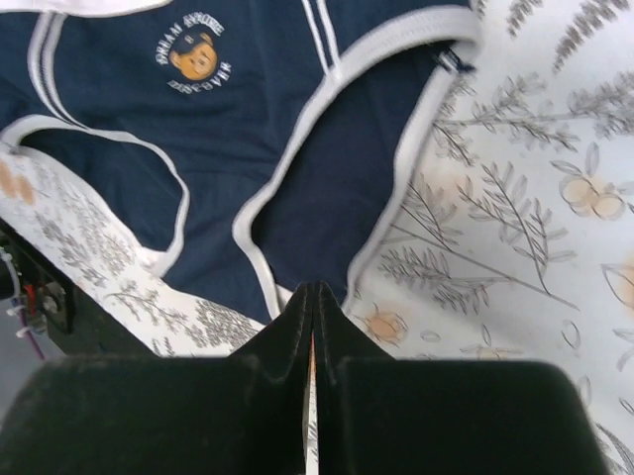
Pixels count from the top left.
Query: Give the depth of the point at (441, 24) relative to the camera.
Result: 13 centimeters
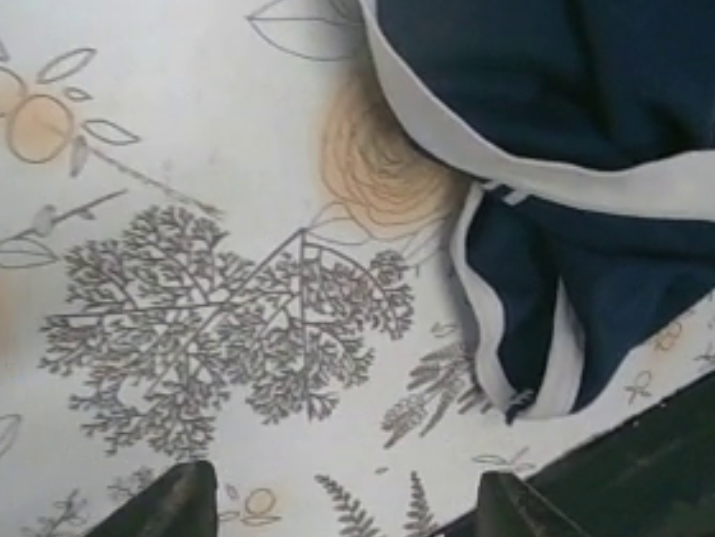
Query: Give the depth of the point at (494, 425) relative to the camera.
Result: 27 centimeters
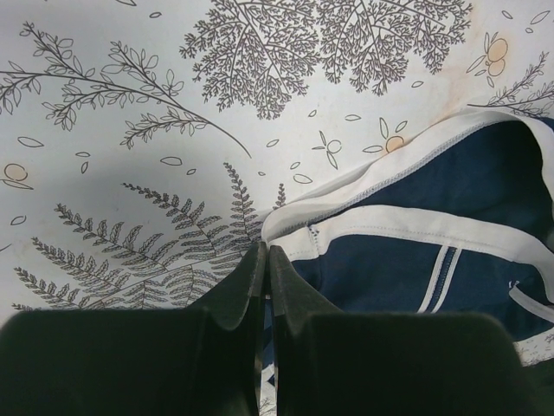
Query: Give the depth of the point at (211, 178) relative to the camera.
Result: 15 centimeters
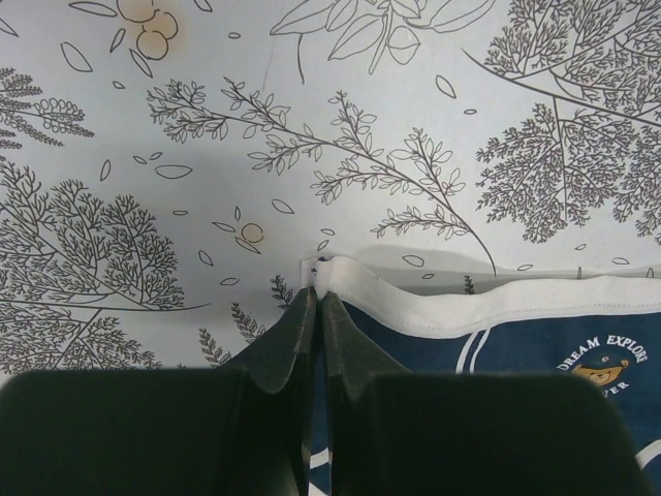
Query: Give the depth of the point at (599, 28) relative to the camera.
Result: 12 centimeters
